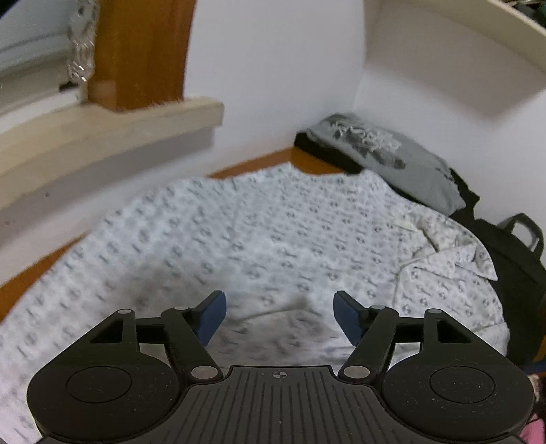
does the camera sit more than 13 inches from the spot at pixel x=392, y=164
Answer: yep
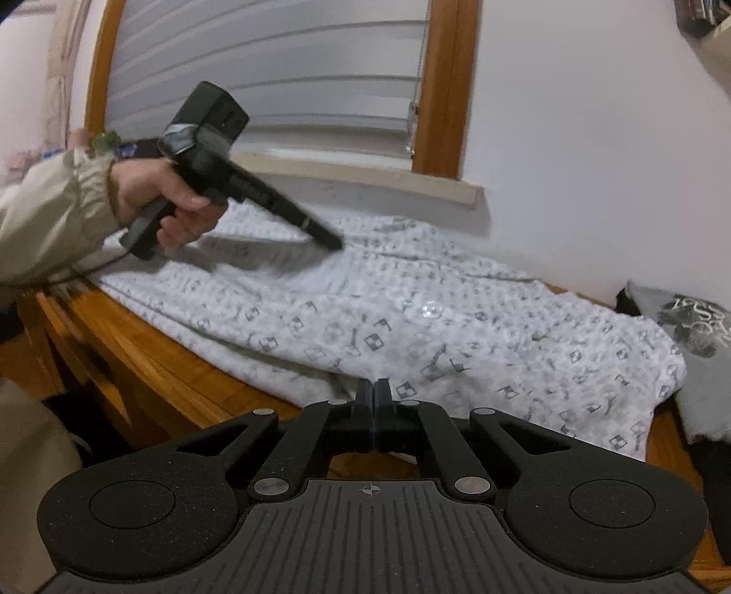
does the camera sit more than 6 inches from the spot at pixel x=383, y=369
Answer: yep
